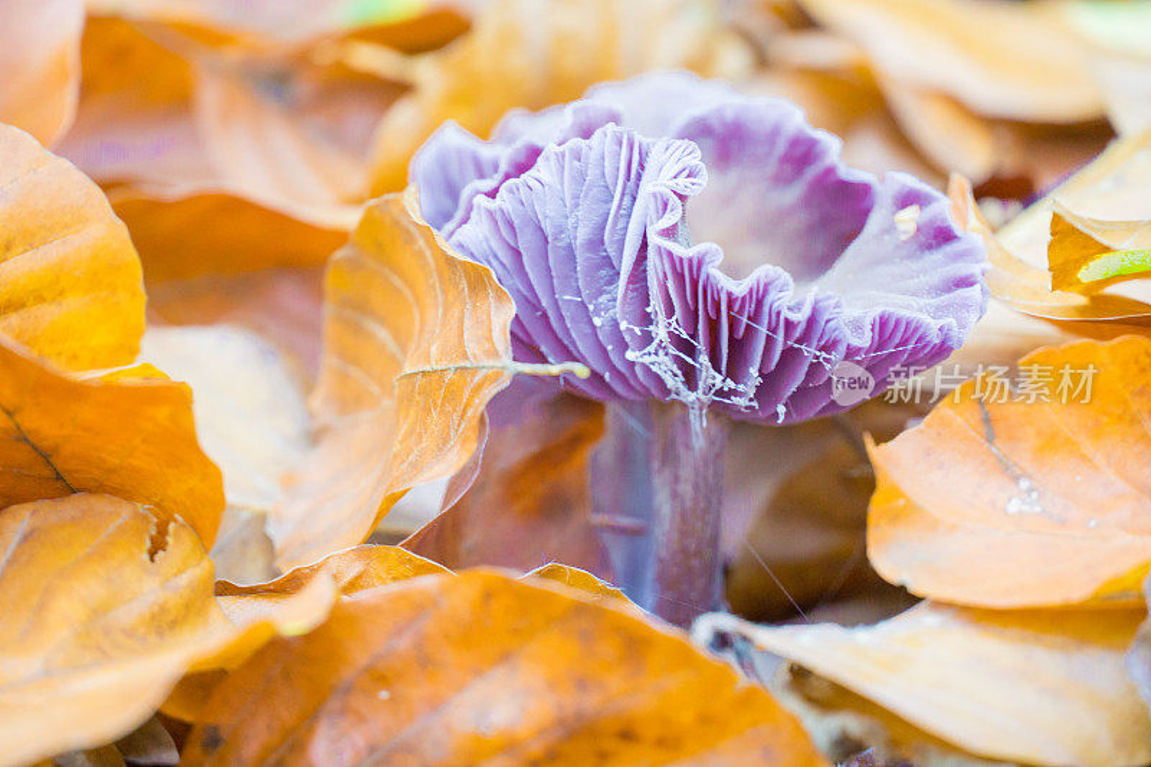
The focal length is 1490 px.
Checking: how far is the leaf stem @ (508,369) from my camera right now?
The camera sees the leaf stem @ (508,369) at a depth of 0.122 meters.
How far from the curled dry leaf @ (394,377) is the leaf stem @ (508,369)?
The direct distance between the leaf stem @ (508,369) and the curled dry leaf @ (394,377) works out to 0.027 meters.
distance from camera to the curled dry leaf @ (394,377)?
The distance from the camera to the curled dry leaf @ (394,377) comes out to 0.146 meters.
